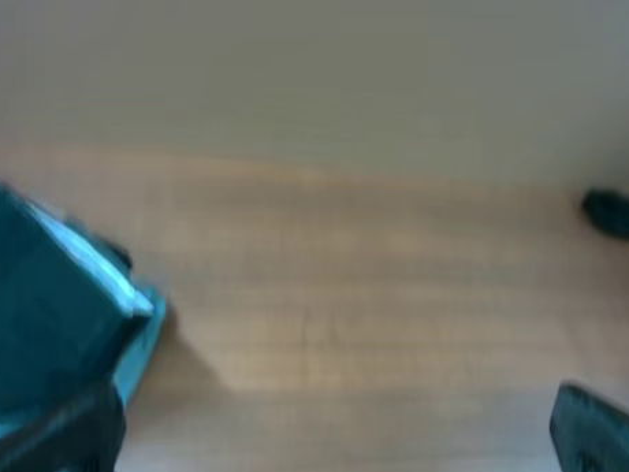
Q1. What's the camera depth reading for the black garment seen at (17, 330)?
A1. Around 336mm.

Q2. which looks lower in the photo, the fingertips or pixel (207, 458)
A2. Pixel (207, 458) is lower in the photo.

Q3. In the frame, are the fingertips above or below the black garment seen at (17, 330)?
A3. The fingertips appear below the black garment seen at (17, 330) in the frame.

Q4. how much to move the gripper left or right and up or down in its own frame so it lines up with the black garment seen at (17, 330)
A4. You'd move 248mm left and 133mm down.

